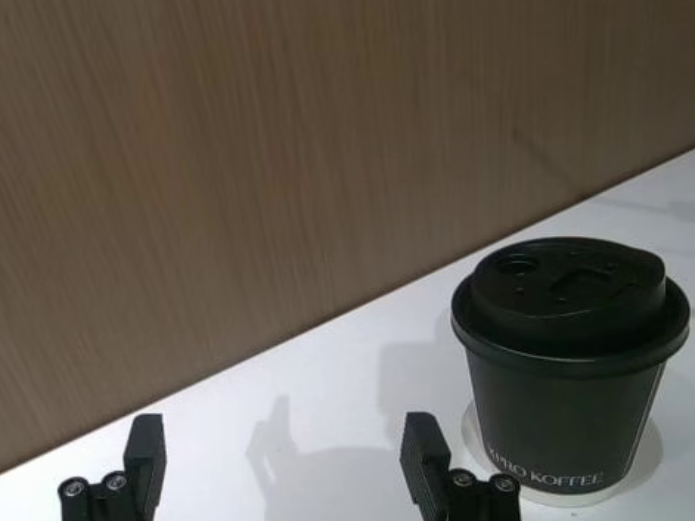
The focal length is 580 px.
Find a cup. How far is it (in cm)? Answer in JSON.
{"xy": [567, 323], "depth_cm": 22.0}
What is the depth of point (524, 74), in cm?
45.4
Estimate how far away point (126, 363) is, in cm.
39.5
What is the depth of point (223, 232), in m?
0.391
